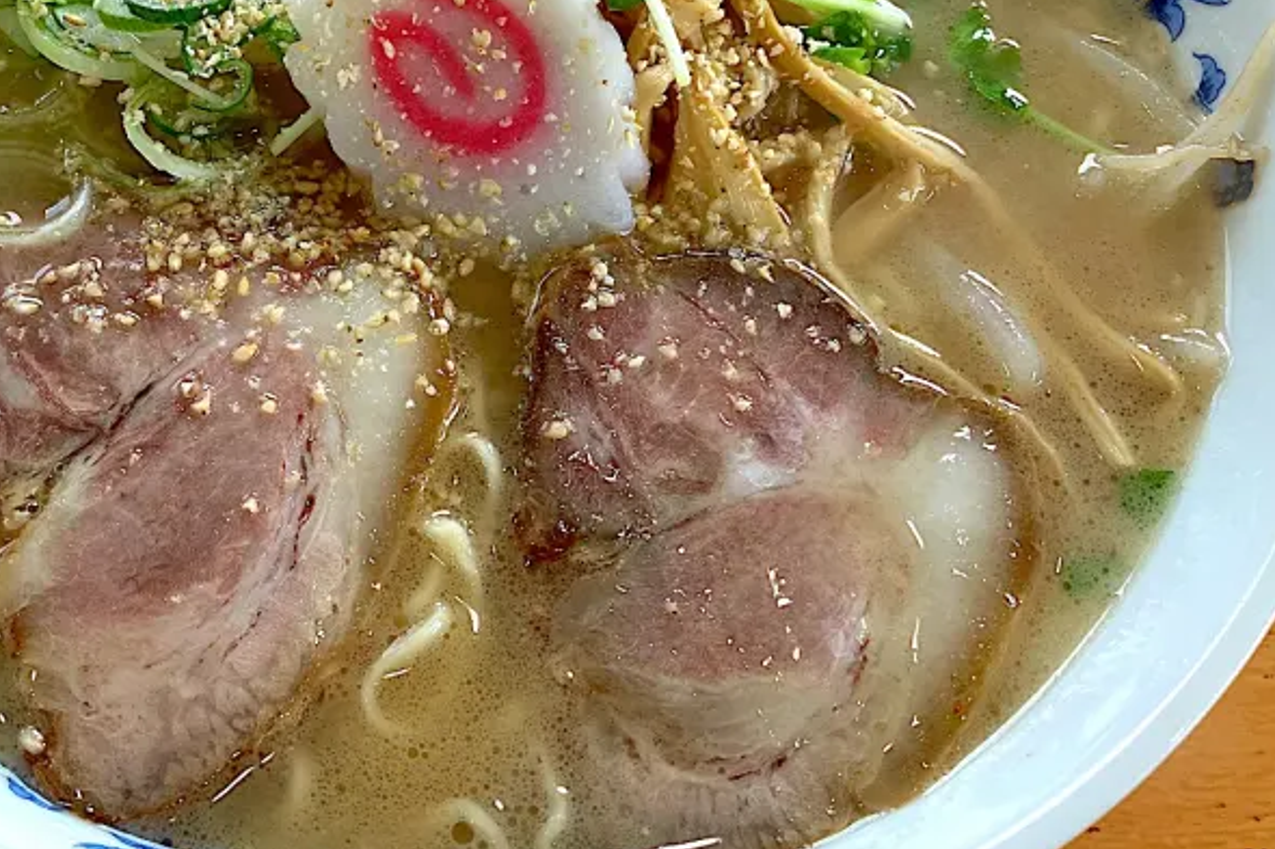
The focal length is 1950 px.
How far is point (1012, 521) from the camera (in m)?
0.231
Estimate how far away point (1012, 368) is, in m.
0.243
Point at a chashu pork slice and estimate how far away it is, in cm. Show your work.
Location: (753, 547)
Edge pixels: (662, 258), (843, 824)
Size in pixels = sqrt((843 - 662)^2 + (824 - 258)^2) = 594 px
Real size: about 7.0 cm
Distance = focal length * real size / size in pixels = 1950 * 7.0 / 594 = 23.0 cm
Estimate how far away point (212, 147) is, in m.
0.252
